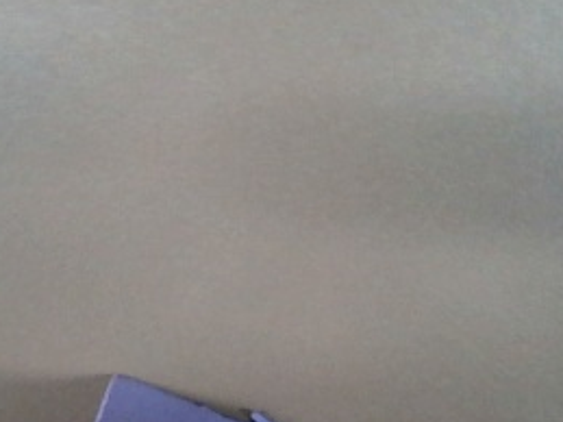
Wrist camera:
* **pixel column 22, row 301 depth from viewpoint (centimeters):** 21.1
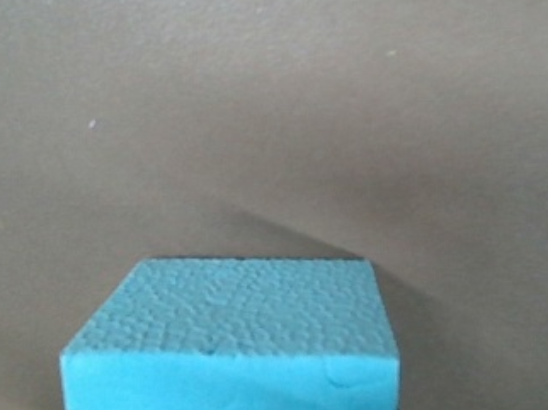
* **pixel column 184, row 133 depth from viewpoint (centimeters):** 16.6
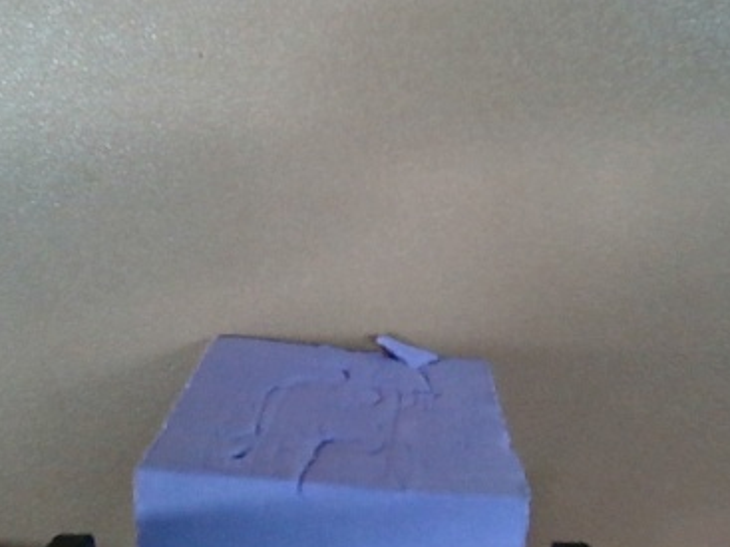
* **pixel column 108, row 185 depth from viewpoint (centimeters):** 16.7
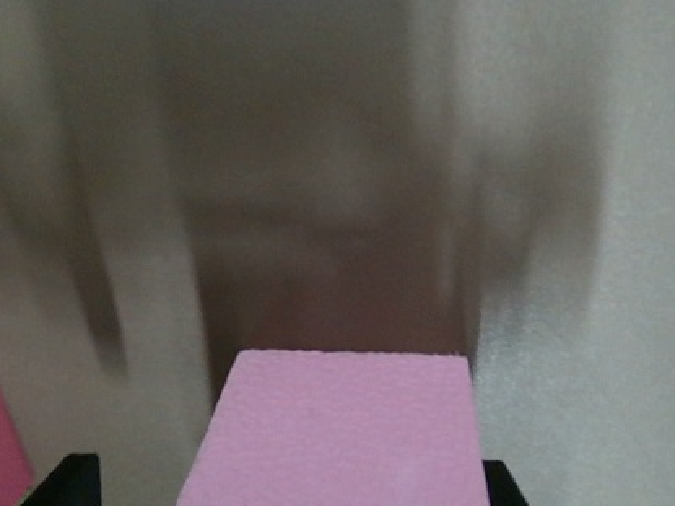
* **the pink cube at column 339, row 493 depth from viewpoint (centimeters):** 12.4
